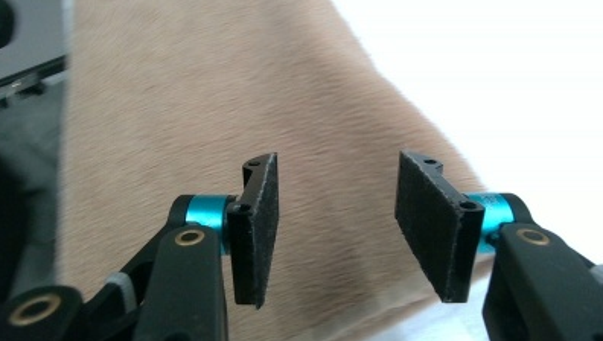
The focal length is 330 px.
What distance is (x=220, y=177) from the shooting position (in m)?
0.195

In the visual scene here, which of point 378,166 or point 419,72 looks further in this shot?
point 419,72

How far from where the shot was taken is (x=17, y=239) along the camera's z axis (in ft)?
0.971

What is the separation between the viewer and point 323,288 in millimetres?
151

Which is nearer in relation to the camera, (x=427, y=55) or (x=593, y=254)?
(x=593, y=254)

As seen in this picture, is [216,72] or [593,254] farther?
[216,72]

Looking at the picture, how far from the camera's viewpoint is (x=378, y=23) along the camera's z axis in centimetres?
24.2

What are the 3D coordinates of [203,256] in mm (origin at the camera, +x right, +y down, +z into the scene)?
(-18, 16, 62)

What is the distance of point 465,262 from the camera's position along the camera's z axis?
0.074 metres

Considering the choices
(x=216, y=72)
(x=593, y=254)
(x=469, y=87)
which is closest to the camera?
(x=593, y=254)

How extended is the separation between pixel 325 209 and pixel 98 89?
0.667 ft

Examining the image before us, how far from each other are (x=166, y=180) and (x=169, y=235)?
5.57 inches

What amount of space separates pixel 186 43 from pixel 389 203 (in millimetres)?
201

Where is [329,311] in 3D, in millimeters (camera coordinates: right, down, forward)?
(12, 62, 146)

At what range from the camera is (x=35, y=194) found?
319 mm

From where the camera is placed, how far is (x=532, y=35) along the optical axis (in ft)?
0.702

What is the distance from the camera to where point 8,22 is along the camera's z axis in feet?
1.221

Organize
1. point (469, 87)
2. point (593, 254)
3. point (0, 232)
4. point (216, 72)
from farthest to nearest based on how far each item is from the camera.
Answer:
point (0, 232) > point (216, 72) > point (469, 87) > point (593, 254)

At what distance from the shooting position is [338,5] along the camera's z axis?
25.9 centimetres

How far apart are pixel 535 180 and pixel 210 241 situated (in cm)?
17.0

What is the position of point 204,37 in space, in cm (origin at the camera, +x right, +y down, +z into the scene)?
(-7.6, -10.5, 25.9)

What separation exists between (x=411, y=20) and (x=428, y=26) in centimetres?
1.4

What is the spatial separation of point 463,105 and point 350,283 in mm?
125
